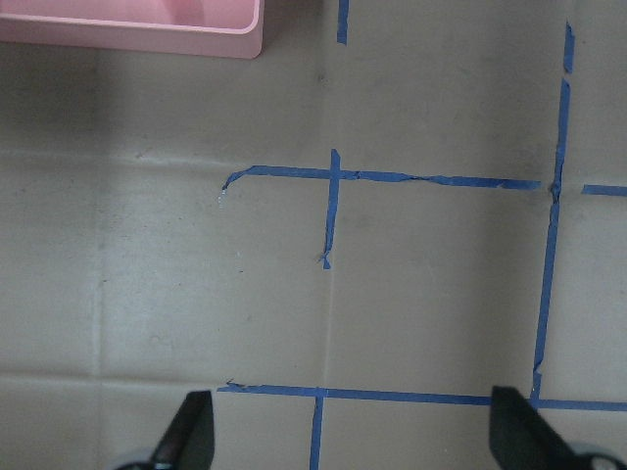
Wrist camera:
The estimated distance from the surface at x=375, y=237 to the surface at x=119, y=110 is 11.9 inches.
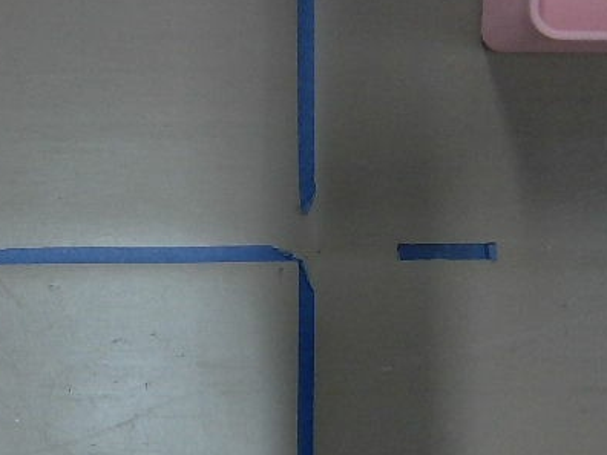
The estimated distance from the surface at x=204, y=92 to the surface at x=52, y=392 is 8.3 inches.
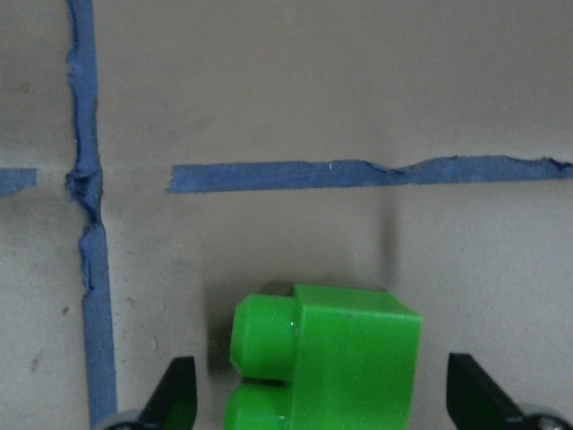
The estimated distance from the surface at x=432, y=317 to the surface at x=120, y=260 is 4.7 inches.
